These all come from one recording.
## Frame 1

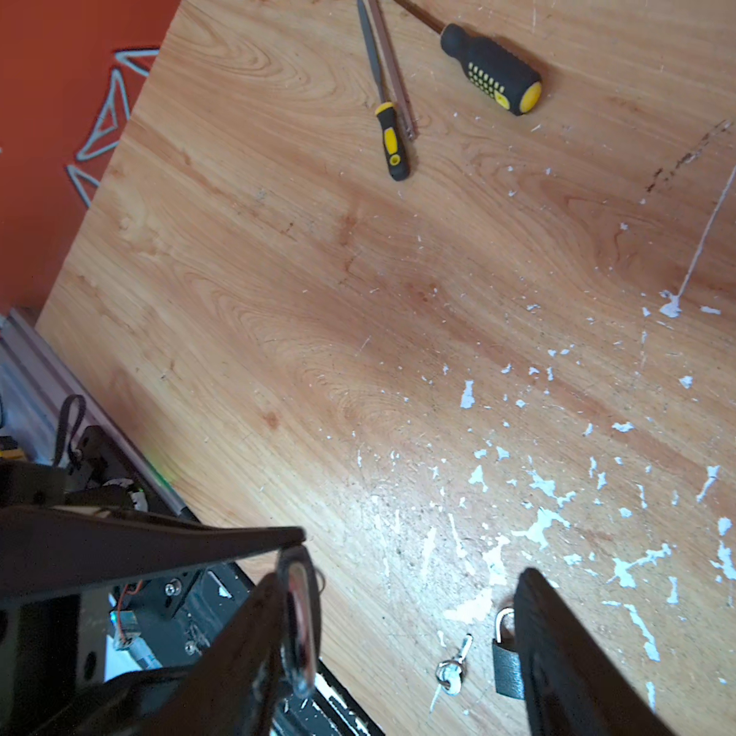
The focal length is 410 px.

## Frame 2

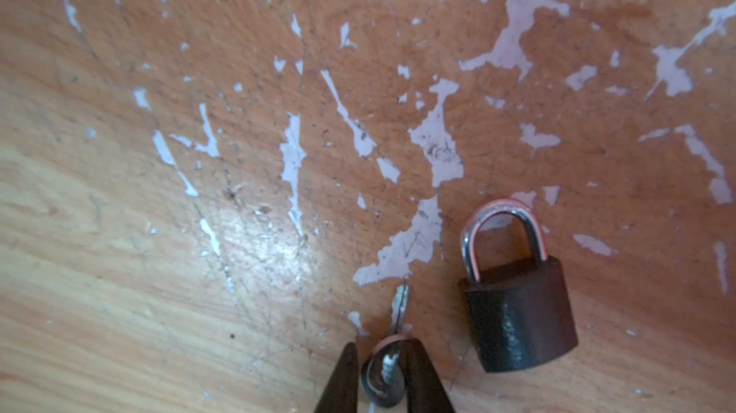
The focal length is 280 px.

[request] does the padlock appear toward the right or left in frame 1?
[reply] Right
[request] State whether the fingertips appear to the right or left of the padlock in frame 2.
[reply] Left
